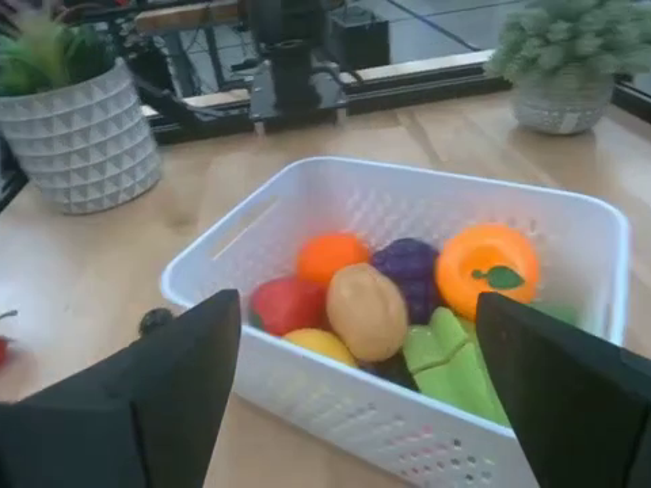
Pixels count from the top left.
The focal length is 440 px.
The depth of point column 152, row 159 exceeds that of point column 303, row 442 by 0.26 m.
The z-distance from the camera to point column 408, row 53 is 3.54 m.
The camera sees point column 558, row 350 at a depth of 0.08 m.
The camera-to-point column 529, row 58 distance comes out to 0.42 m.
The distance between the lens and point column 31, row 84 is 0.40 m.
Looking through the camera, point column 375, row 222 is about 0.30 m away.
